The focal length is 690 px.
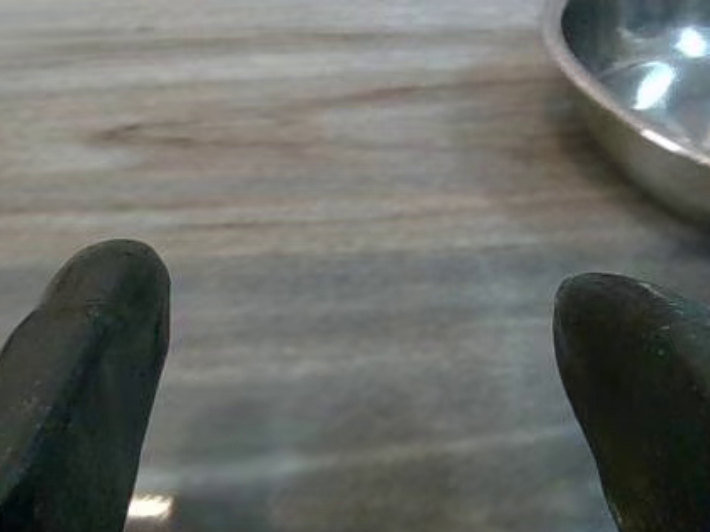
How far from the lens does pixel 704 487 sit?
68mm

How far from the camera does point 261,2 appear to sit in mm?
283

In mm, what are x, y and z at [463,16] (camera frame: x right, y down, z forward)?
(44, -101, 276)

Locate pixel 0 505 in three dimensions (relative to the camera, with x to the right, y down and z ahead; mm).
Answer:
(-29, 20, 55)

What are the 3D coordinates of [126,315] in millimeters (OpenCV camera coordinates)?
(-27, 6, 80)

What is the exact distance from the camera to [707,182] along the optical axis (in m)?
0.15

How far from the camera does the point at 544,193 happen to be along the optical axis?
190 mm

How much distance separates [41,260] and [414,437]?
10.0cm

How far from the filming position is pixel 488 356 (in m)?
0.15

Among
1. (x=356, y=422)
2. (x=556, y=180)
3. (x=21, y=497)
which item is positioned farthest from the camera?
(x=556, y=180)

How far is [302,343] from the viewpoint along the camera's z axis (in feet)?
0.49

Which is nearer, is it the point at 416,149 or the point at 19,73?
the point at 416,149

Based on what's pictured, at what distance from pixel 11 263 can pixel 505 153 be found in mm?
138

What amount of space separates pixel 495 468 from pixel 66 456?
0.09m

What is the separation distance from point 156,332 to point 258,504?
45mm

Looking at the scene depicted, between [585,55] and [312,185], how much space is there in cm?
9.9

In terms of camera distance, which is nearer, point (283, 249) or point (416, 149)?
point (283, 249)

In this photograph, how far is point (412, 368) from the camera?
14.5 centimetres

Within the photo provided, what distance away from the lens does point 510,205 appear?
0.19m

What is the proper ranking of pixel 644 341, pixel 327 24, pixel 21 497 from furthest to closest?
pixel 327 24
pixel 644 341
pixel 21 497

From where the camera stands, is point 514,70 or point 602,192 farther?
point 514,70

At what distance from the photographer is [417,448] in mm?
132

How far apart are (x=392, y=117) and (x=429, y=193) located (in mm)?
41
